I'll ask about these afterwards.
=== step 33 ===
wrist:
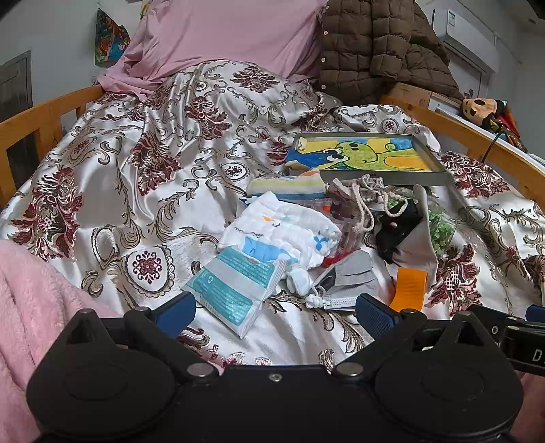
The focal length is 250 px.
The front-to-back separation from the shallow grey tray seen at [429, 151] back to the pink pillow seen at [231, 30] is 346mm.
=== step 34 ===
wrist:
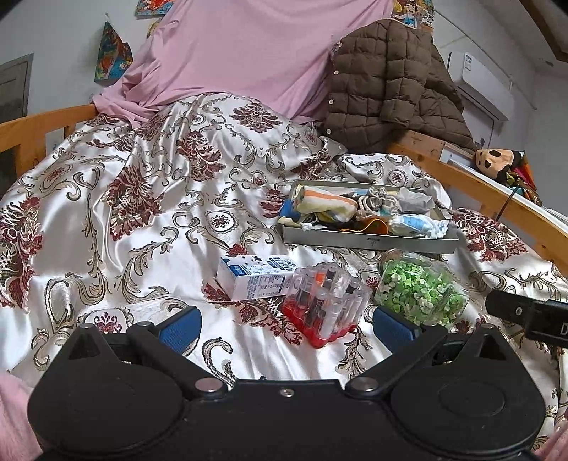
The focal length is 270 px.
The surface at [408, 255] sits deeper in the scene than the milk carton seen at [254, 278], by 92mm.
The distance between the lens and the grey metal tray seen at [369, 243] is 472mm.
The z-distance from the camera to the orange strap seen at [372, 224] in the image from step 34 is 490mm.
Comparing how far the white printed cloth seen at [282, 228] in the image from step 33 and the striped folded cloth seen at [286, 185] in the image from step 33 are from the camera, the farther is the striped folded cloth.
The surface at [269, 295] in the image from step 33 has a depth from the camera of 225mm.
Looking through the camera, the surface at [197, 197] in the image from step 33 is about 388mm away.
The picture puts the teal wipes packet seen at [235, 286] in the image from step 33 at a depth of 227mm.
